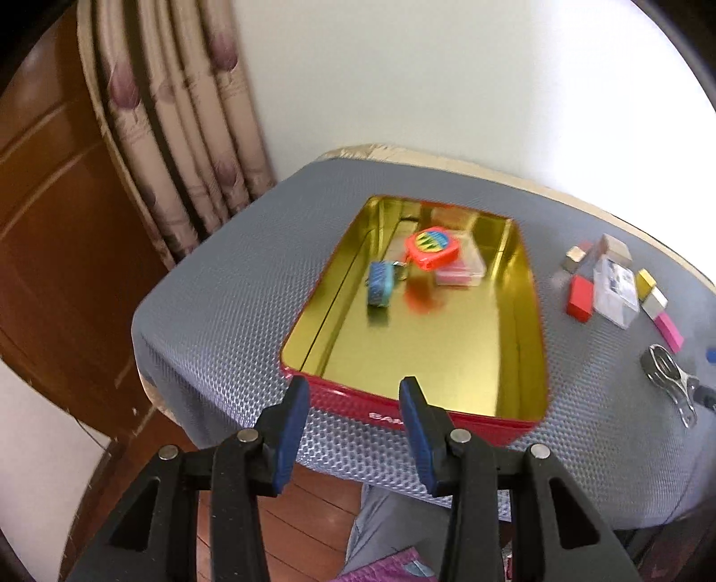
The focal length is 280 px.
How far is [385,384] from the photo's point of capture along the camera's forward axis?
0.22 m

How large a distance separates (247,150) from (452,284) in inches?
27.62

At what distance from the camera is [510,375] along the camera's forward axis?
0.670ft

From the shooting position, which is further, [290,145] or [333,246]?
[290,145]

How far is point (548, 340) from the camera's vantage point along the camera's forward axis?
0.23 meters

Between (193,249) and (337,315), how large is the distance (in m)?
0.59

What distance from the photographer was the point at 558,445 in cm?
16.0

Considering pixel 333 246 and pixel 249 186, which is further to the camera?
pixel 249 186

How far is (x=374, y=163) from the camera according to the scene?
1.728 ft

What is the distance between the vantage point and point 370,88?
1.543ft

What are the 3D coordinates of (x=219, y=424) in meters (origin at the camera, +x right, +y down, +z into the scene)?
(-0.217, 0.182, 0.372)

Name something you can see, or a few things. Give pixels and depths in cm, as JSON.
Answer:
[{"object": "tape measure", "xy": [432, 247], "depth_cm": 25.0}, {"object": "tin", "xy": [340, 394], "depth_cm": 16.4}]

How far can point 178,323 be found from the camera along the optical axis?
277 mm

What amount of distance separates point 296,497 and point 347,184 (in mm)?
772

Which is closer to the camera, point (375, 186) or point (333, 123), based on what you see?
point (375, 186)

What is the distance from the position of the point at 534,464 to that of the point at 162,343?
1.131 ft

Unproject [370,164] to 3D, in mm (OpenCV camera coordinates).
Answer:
(32, -303, 521)

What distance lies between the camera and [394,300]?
0.28m
